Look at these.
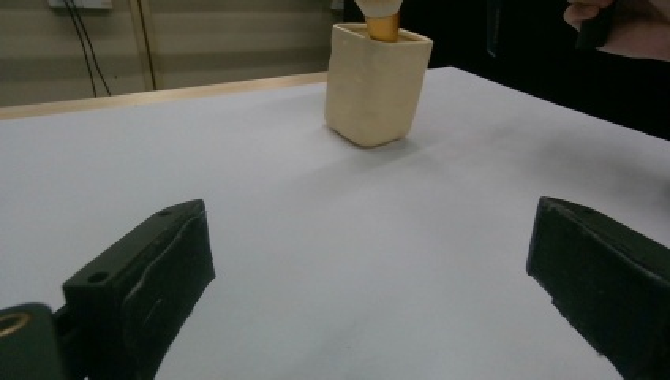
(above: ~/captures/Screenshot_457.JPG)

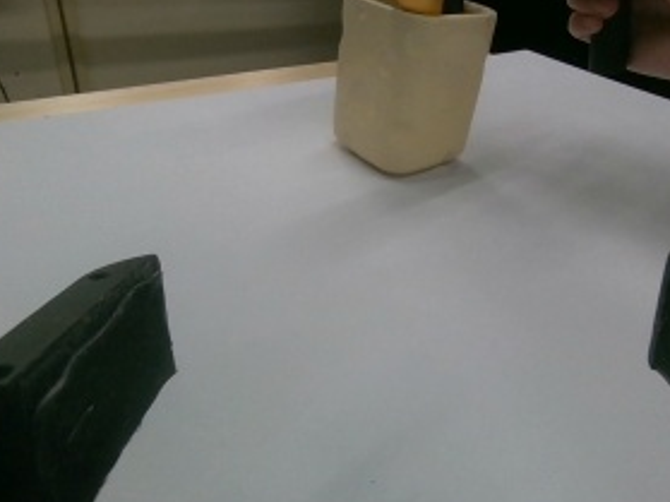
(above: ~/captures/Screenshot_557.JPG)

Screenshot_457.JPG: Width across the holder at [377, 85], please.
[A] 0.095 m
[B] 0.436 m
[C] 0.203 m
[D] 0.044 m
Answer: A
